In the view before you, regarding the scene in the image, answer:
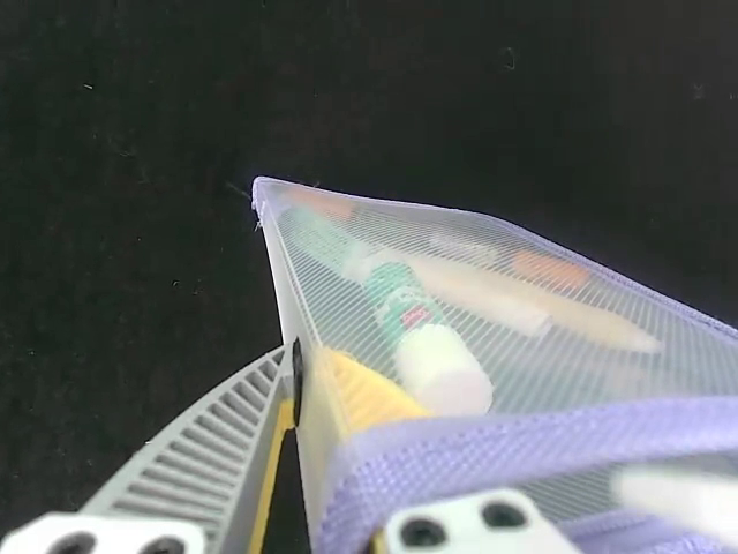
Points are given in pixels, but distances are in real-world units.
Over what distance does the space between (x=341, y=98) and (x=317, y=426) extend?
26.2 centimetres

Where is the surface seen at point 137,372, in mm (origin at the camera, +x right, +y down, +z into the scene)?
(-127, 52, 287)

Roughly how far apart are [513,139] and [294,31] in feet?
0.528

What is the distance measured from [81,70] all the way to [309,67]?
131mm

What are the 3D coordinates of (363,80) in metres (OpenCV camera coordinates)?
(-0.003, -0.127, 0.338)

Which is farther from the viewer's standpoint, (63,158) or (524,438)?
(63,158)

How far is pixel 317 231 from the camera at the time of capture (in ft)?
0.819

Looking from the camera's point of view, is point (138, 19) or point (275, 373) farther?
point (138, 19)

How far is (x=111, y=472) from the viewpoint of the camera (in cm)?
28.0

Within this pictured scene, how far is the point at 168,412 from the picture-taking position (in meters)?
0.289

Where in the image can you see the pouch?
(554, 345)

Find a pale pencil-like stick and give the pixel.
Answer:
(520,301)

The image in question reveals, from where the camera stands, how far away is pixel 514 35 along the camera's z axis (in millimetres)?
367

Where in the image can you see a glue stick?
[421,336]

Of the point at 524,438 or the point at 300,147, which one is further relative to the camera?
the point at 300,147

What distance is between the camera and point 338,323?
18.8cm

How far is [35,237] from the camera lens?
280 mm

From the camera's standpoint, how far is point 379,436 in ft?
0.309

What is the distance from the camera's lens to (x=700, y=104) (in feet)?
1.328

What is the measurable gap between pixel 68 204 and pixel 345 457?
26.1cm
